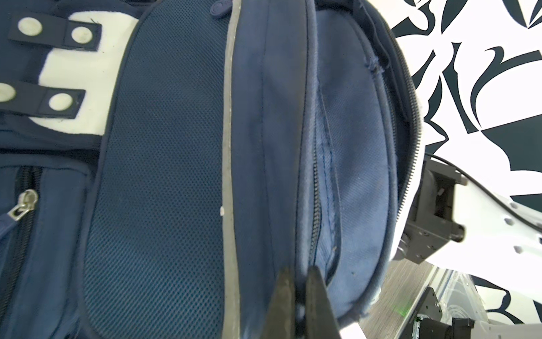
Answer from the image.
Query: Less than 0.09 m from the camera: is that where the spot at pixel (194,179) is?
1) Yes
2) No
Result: 2
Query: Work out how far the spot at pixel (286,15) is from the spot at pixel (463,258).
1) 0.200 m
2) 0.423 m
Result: 1
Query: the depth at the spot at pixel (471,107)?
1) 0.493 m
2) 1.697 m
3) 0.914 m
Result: 1
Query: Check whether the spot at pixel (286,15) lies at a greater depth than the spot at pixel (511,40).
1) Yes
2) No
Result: 2
